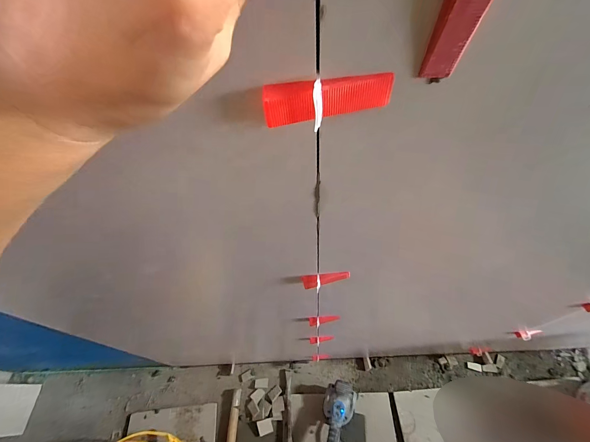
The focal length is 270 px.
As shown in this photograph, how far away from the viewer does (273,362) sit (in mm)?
1125

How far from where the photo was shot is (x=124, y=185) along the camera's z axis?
3.016 feet

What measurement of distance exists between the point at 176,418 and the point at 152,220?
2.460 ft

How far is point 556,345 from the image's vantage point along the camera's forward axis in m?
1.09

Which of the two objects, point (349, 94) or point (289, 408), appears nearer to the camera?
point (349, 94)

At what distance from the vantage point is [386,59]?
0.551 ft

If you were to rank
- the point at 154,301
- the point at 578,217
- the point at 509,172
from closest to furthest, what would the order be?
1. the point at 578,217
2. the point at 509,172
3. the point at 154,301

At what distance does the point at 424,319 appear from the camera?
3.569ft

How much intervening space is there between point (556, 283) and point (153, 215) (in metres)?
1.25

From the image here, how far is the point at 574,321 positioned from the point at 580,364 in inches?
6.54

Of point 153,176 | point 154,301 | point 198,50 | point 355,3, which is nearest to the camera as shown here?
point 198,50

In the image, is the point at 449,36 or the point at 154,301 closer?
the point at 449,36

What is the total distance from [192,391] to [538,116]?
1.45 m

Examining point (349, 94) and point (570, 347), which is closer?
point (349, 94)

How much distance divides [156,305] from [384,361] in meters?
0.93

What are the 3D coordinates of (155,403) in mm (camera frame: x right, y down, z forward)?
(-541, 709, 1065)

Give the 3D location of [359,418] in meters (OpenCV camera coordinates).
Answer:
(0.233, 0.716, 0.994)

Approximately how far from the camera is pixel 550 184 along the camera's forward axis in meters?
0.67

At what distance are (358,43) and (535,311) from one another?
96.4 cm

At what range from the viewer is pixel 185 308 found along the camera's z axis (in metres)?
1.12

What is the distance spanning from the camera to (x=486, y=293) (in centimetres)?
90.6

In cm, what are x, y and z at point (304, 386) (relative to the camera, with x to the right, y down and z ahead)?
(3.8, 64.2, 106.5)

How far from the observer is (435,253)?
1028 mm
